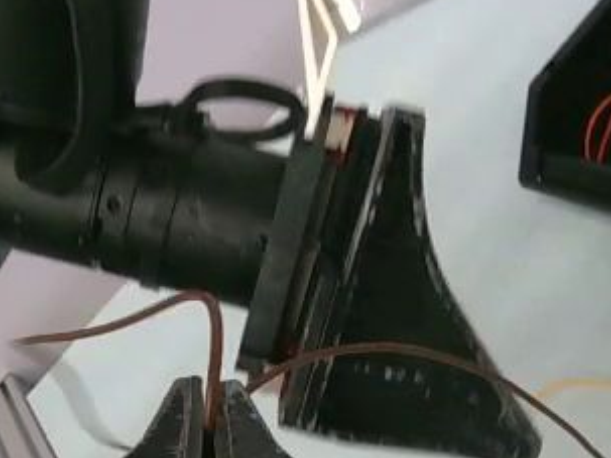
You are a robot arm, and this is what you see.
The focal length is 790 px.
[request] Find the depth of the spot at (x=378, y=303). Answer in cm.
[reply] 23.3
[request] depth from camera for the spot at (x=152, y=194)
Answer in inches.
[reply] 9.2
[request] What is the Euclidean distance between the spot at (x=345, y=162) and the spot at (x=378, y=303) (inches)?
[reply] 1.6
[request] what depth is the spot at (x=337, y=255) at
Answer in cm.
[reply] 22.5
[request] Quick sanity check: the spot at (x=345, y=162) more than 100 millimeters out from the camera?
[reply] Yep.
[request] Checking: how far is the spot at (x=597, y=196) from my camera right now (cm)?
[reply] 49.8
